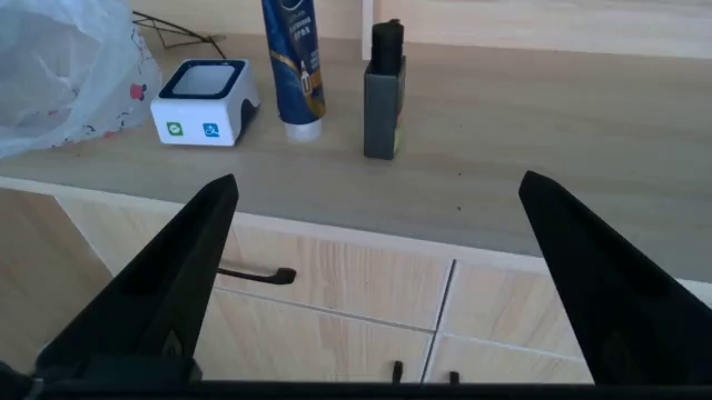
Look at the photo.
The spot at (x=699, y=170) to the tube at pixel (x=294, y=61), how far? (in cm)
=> 45.6
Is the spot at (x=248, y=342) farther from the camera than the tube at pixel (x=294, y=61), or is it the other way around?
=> spot at (x=248, y=342)
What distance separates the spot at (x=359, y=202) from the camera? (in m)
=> 0.366
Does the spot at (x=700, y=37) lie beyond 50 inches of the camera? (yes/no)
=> No.
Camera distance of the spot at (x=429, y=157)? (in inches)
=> 16.3
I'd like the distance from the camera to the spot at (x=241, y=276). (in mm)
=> 406
